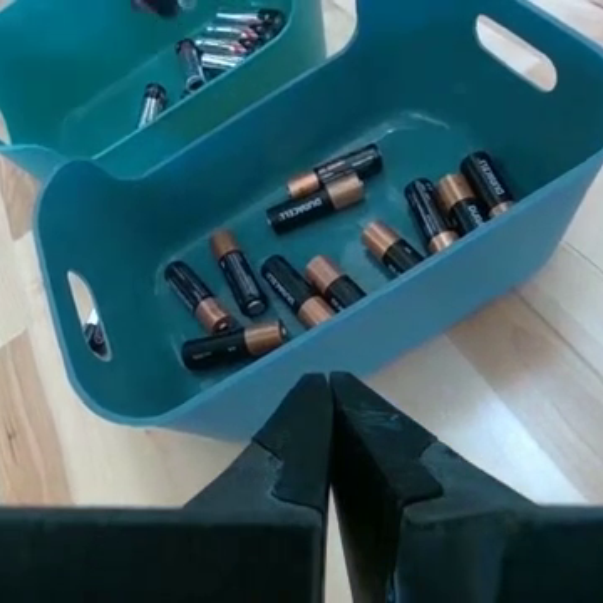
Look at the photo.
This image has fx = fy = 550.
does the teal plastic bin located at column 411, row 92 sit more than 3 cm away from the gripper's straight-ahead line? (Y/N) Y
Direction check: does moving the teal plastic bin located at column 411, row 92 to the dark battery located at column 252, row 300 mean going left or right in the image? left
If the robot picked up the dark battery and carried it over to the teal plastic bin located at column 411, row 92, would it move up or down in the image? up
